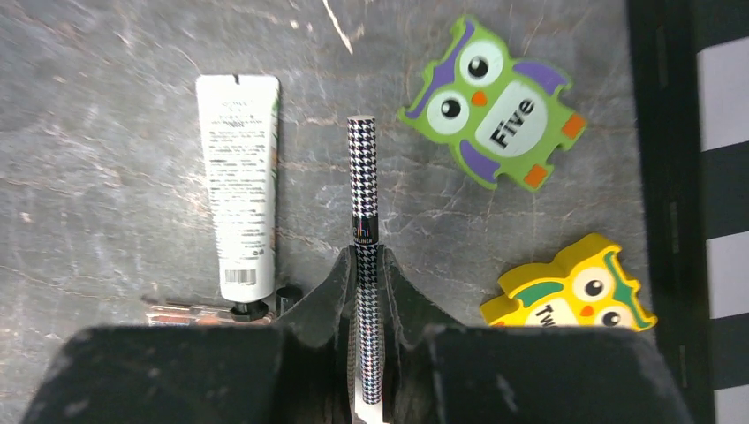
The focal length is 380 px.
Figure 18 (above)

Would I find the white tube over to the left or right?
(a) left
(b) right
(a) left
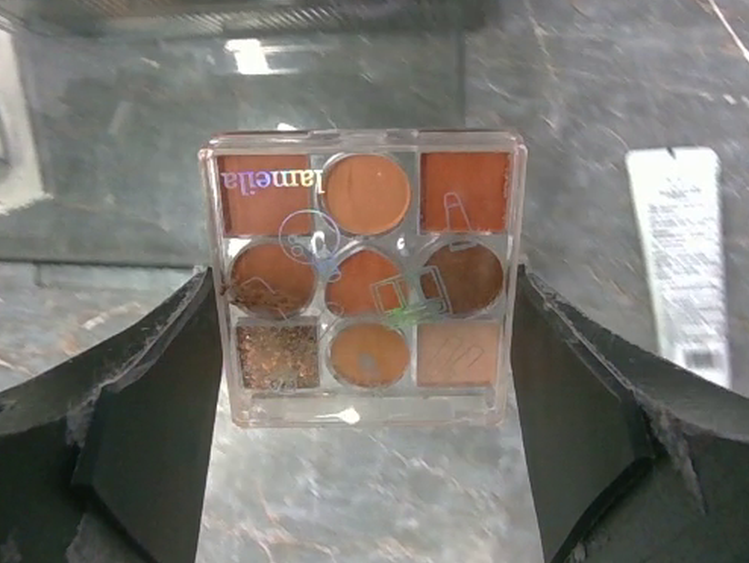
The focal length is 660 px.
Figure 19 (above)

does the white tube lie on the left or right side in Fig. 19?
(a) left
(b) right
(b) right
